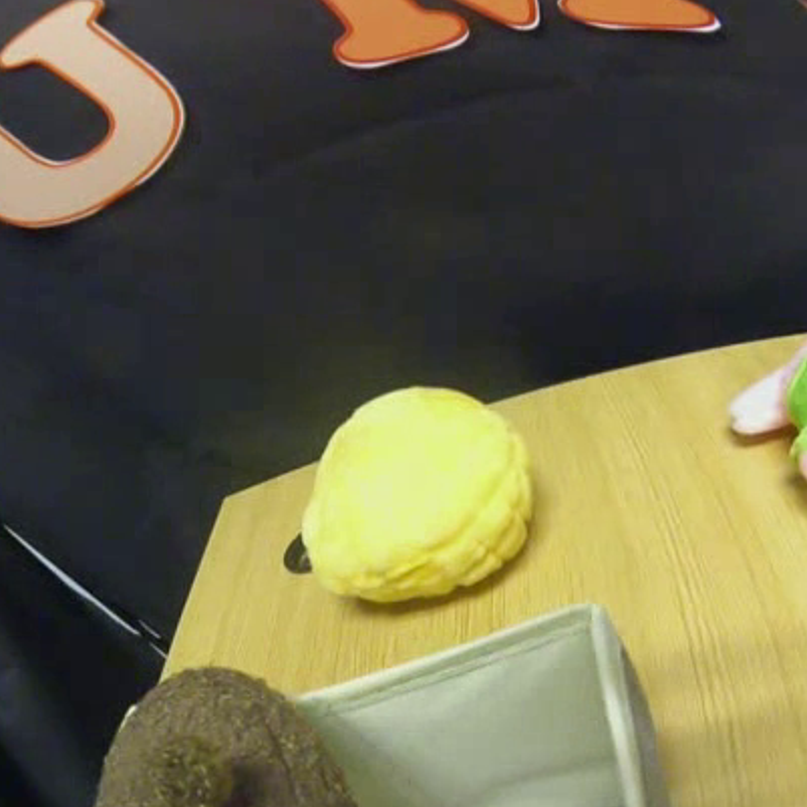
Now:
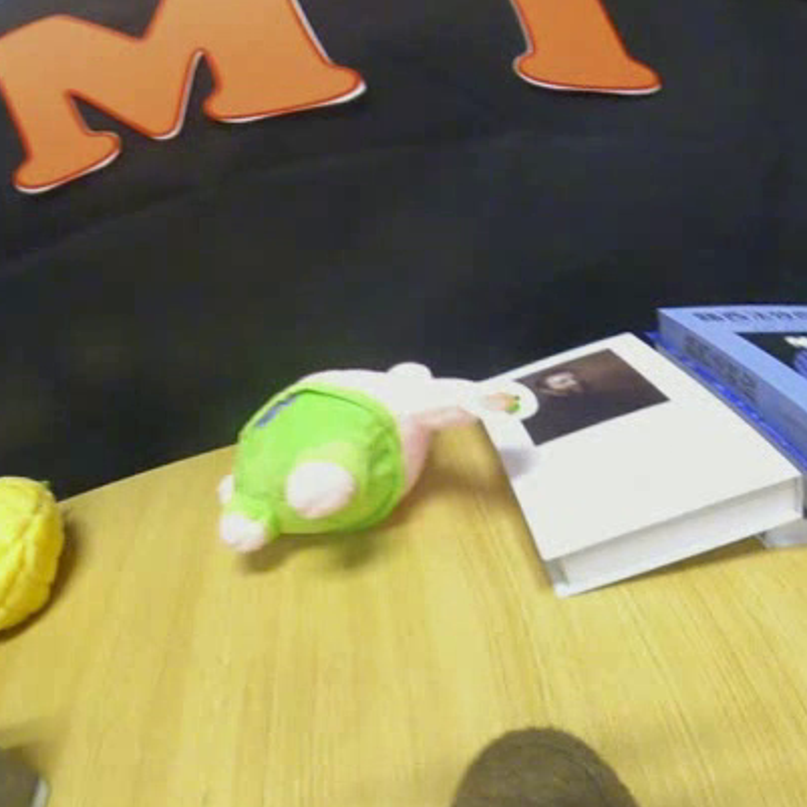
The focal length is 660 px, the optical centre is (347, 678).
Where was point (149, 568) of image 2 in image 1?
[660, 509]
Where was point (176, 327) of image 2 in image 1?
[567, 224]
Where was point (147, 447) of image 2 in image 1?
[533, 363]
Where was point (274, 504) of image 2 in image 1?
out of view
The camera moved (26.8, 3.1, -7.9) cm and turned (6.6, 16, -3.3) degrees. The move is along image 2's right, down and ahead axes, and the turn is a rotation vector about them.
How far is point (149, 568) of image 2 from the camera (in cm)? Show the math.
Same point in image 1: (660, 509)
Lens distortion: too large to triangulate
Depth by eye ≈ 53.3 cm
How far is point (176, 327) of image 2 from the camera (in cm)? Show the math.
Same point in image 1: (567, 224)
Lens distortion: too large to triangulate
Depth by eye ≈ 59.0 cm
